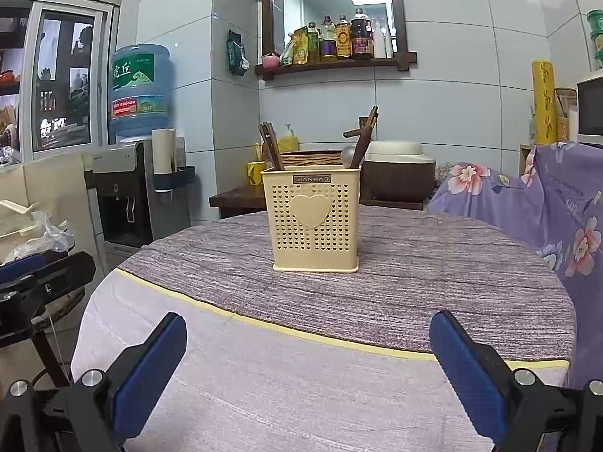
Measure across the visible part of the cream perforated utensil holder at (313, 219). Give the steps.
True size ≈ 13.1 cm
Edges: (268, 217), (357, 219)
Size in pixels = √((357 - 268)² + (219 - 217)²) = 89 px
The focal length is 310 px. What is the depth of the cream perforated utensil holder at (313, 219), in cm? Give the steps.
Depth = focal length × true size / size in pixels = 310 × 13.1 / 89 = 45.6 cm
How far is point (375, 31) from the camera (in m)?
1.12
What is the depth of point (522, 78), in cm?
102.1
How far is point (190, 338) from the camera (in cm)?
30.4
